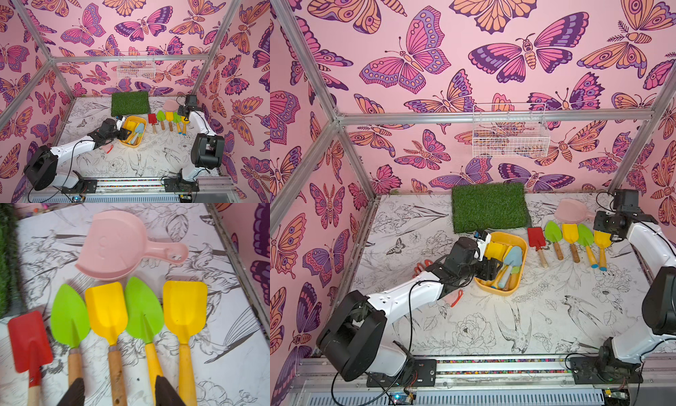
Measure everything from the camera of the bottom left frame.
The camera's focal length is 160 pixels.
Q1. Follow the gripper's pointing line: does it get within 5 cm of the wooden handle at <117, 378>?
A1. no

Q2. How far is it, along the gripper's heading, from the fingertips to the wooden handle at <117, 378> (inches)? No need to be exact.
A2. 4 in

